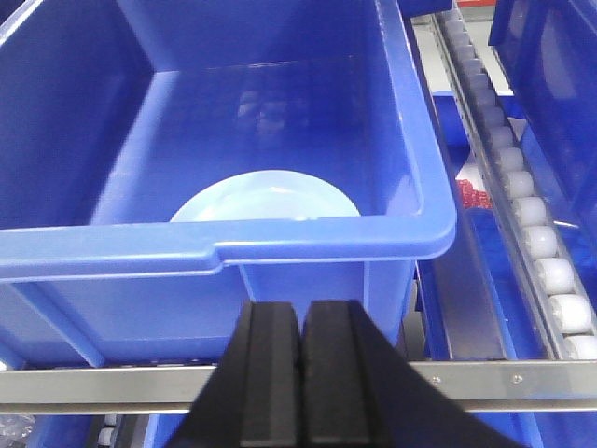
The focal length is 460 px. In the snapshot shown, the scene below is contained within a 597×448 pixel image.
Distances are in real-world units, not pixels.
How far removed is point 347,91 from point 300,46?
103 mm

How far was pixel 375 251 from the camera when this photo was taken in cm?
22.4

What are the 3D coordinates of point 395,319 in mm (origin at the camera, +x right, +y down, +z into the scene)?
(63, 73, 305)

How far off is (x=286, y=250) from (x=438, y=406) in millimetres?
157

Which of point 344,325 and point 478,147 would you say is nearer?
point 344,325

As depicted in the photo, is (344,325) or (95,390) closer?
(344,325)

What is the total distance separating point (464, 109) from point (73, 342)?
0.49m

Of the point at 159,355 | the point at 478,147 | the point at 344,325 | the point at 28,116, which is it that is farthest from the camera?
the point at 478,147

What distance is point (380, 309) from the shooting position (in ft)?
0.96

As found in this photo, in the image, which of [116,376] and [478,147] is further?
[478,147]

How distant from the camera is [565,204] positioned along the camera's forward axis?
0.46 metres

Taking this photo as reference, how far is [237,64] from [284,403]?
63.1 centimetres

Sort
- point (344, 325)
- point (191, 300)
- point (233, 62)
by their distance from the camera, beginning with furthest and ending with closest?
point (233, 62)
point (191, 300)
point (344, 325)

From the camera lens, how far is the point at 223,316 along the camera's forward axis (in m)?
0.30

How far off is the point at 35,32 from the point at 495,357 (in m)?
0.49

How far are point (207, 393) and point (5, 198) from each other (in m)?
0.39

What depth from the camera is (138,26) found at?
0.62 meters

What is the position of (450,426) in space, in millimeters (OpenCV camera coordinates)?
(22, 32, 68)

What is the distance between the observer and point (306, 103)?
1.920 ft

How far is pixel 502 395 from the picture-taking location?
362 mm

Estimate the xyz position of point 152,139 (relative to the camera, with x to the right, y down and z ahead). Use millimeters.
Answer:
(-180, -85, 568)

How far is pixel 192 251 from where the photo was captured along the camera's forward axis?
22.6 cm

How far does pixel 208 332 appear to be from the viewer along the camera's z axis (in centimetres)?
31.9
